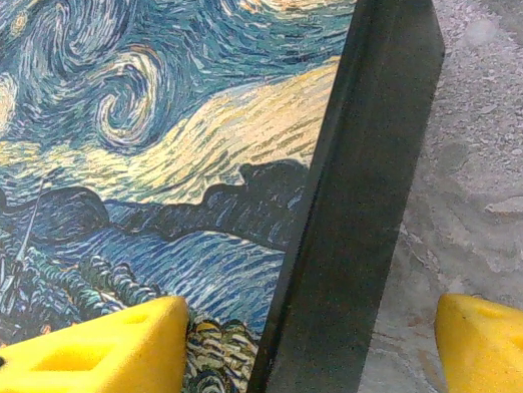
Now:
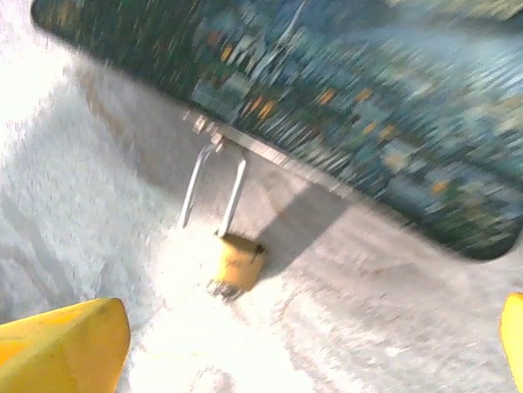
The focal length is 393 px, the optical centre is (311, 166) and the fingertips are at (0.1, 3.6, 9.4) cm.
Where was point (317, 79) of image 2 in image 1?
[43, 303]
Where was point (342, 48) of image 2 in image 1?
[62, 263]
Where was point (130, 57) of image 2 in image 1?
out of view
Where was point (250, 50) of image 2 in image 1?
out of view
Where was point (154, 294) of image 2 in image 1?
out of view
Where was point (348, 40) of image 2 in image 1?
[67, 252]
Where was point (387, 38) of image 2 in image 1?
[95, 247]
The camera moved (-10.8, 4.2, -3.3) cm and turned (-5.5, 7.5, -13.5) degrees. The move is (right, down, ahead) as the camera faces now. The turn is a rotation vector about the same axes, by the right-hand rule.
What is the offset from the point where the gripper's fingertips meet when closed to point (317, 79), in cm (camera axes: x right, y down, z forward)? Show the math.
Same point in image 1: (43, 303)
Lens distortion: small
Without the rotation = (43, 303) rotated by (5.5, -7.5, 13.5) degrees = (-56, 197)
Shift in x = -56 - 317 = -373 px
Pixels from centre = -56 - 311 = -367 px
Depth = (focal length · move right - pixels from centre · move ahead) / shift = (393 · (-10.8) - (-367) · (-3.3)) / (-373) = (-4244.4 - 1211.1) / (-373) = -5455.5 / (-373) = 14.6 cm
Right of the camera = (x - centre x) · depth / focal length = (317 - 311) · 14.6 / 393 = 0.2 cm
Down from the camera = (y - centre y) · depth / focal length = (79 - 166) · 14.6 / 393 = -3.2 cm
Offset = (right, down, depth) - fingertips = (0.2, -3.2, 14.6) - (0.1, 3.6, 9.4) = (0.1, -6.8, 5.2) cm
Between the fingers? no
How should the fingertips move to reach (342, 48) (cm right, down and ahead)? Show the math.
Same point in image 1: (62, 263)
Lens distortion: small
Without the rotation = (62, 263) rotated by (5.5, -7.5, 13.5) degrees = (-26, 160)
Shift in x = -26 - 342 = -368 px
Pixels from centre = -26 - 311 = -337 px
Depth = (focal length · move right - pixels from centre · move ahead) / shift = (393 · (-10.8) - (-337) · (-3.3)) / (-368) = (-4244.4 - 1112.1) / (-368) = -5356.5 / (-368) = 14.6 cm
Right of the camera = (x - centre x) · depth / focal length = (342 - 311) · 14.6 / 393 = 1.2 cm
Down from the camera = (y - centre y) · depth / focal length = (48 - 166) · 14.6 / 393 = -4.4 cm
Offset = (right, down, depth) - fingertips = (1.2, -4.4, 14.6) - (0.1, 3.6, 9.4) = (1.1, -8.0, 5.2) cm
Between the fingers? no
